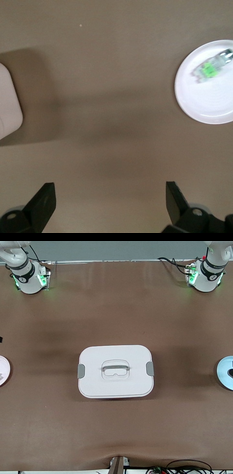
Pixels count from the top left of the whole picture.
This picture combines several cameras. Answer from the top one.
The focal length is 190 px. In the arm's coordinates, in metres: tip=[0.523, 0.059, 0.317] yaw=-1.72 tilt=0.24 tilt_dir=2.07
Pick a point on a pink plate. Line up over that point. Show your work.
Pink plate: at (220, 81)
Going straight down, the gripper lands at: (141, 108)
Error right in the picture: about 0.176 m
Error up in the picture: about 0.066 m
Picture right, in the arm's axes = (cos(yaw), sin(yaw)) = (cos(-1.72), sin(-1.72)) = (-0.149, -0.989)
Picture up, in the arm's axes = (-sin(yaw), cos(yaw)) = (0.989, -0.149)
Move = error right * picture right + error up * picture up = 0.176 * (-0.149, -0.989) + 0.066 * (0.989, -0.149) = (0.039, -0.184) m
Goal = tip + move = (0.523, 0.059) + (0.039, -0.184) = (0.562, -0.125) m
Distance to move = sqrt(0.039^2 + (-0.184)^2) = 0.188 m
Lined up before moving (within 0.02 m)? 0.188 >= 0.02, so no
